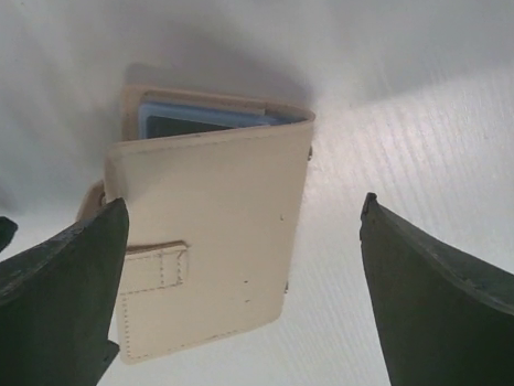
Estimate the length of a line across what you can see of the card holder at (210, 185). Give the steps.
True span ≈ 11.1 cm
Edges: (165, 354), (210, 94)
Apparent span = √((210 - 165)² + (354 - 94)²) = 264 px
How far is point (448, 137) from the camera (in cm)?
17.9
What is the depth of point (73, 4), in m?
0.18
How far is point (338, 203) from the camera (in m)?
0.20
